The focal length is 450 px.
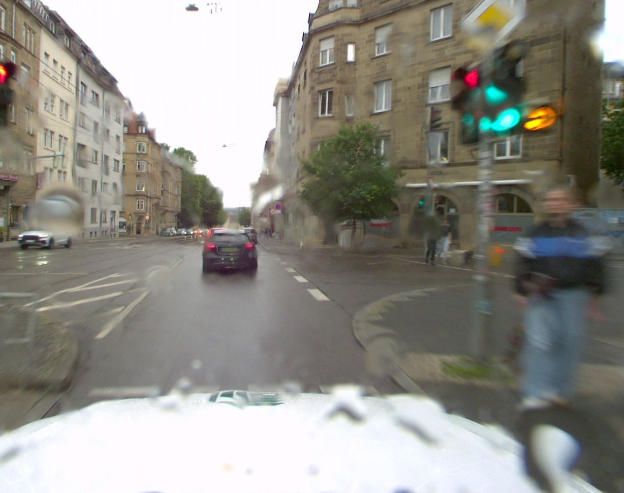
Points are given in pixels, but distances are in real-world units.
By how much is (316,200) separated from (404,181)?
20.4ft

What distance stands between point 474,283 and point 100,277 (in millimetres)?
10677

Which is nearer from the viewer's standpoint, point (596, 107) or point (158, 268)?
point (158, 268)

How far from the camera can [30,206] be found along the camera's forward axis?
3537 cm

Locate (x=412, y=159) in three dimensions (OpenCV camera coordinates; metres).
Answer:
(5.63, -5.04, 27.18)

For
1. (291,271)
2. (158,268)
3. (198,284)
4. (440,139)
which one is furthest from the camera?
(440,139)

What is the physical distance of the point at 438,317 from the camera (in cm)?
701

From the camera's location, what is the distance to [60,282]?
10.9 metres

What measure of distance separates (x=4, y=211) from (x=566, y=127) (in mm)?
36630

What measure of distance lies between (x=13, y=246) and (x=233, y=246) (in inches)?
901

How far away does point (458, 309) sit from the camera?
25.5 feet

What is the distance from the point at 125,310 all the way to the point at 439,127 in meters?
22.8

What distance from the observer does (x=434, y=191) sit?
26.9 m

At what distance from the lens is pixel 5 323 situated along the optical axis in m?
5.72

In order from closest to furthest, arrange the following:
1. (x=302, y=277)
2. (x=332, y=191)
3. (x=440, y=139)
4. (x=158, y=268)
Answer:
(x=302, y=277), (x=158, y=268), (x=332, y=191), (x=440, y=139)

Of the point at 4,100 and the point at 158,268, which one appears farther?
the point at 158,268

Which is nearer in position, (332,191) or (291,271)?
(291,271)

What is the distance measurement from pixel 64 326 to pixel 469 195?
76.4ft

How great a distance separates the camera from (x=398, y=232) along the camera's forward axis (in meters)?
28.5

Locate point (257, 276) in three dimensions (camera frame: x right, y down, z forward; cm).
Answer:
(-165, 87, 1304)

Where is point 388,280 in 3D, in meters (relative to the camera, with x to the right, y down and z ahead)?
(1.80, 0.81, 11.63)

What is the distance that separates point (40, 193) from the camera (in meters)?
36.9

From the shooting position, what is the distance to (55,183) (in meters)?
39.7
